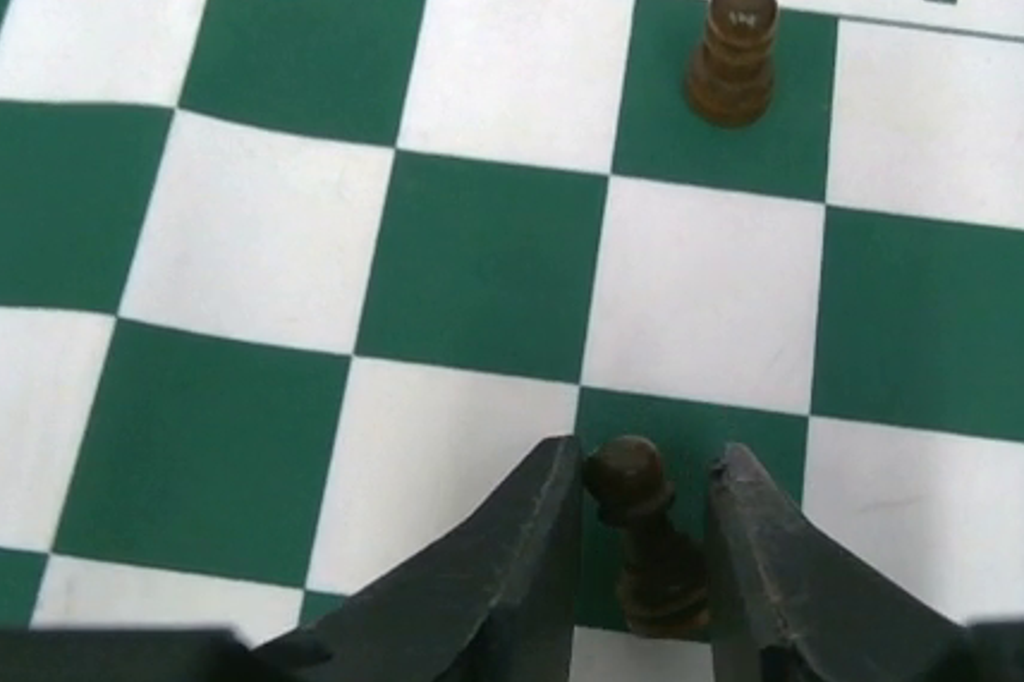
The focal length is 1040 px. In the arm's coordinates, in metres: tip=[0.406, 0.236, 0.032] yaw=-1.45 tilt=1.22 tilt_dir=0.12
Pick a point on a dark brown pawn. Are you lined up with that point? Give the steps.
Dark brown pawn: pixel (730, 77)
Going straight down, the gripper lands at: (637, 467)
Error right in the picture ≈ 0.015 m
Error up in the picture ≈ 0.065 m
Picture right, in the arm's axes = (cos(yaw), sin(yaw)) = (cos(-1.45), sin(-1.45)) = (0.121, -0.993)
Picture up, in the arm's axes = (-sin(yaw), cos(yaw)) = (0.993, 0.121)
Move = error right * picture right + error up * picture up = 0.015 * (0.121, -0.993) + 0.065 * (0.993, 0.121) = (0.066, -0.007) m
Goal = tip + move = (0.406, 0.236) + (0.066, -0.007) = (0.472, 0.229) m
Length of the move = sqrt(0.066^2 + (-0.007)^2) = 0.066 m
Lined up (within 0.02 m)? 0.066 >= 0.02, so no
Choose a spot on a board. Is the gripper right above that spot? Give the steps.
Board: pixel (209, 206)
Going straight down, the gripper lands at: (637, 467)
Error right in the picture ≈ -0.073 m
Error up in the picture ≈ 0.046 m
Picture right, in the arm's axes = (cos(yaw), sin(yaw)) = (cos(-1.45), sin(-1.45)) = (0.121, -0.993)
Picture up, in the arm's axes = (-sin(yaw), cos(yaw)) = (0.993, 0.121)
Move = error right * picture right + error up * picture up = -0.073 * (0.121, -0.993) + 0.046 * (0.993, 0.121) = (0.037, 0.078) m
Goal = tip + move = (0.406, 0.236) + (0.037, 0.078) = (0.443, 0.314) m
Length of the move = sqrt(0.037^2 + 0.078^2) = 0.086 m
Lined up (within 0.02 m)? 0.086 >= 0.02, so no
